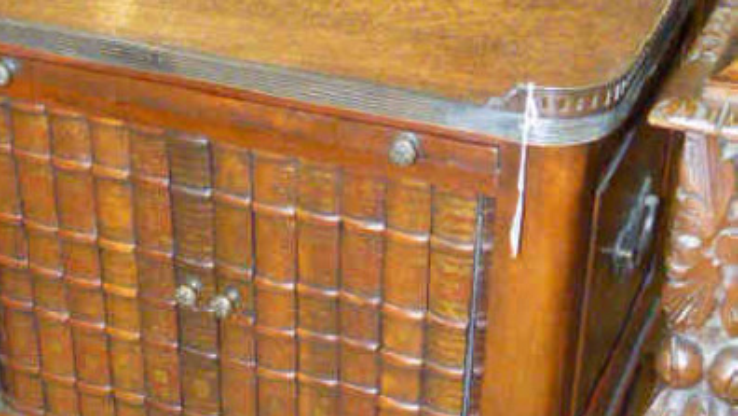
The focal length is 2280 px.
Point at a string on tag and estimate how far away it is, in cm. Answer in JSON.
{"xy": [522, 170], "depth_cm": 166.8}
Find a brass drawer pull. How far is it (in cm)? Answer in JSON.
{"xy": [636, 232], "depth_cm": 192.4}
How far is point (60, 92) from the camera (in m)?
1.83
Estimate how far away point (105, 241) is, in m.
1.90
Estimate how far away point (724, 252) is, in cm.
162.8
